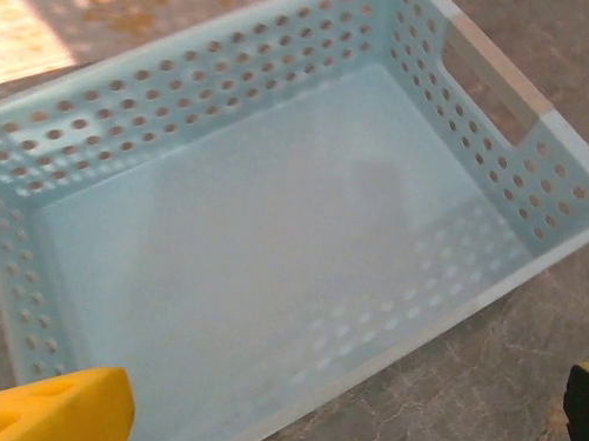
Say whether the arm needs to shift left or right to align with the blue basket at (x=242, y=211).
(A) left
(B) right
A
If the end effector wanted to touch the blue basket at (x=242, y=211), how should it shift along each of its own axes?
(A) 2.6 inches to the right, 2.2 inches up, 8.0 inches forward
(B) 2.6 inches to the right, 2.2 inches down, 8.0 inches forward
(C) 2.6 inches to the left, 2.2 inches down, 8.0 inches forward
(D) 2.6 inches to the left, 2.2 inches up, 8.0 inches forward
C
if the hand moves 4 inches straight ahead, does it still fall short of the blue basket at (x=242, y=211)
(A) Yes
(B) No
A
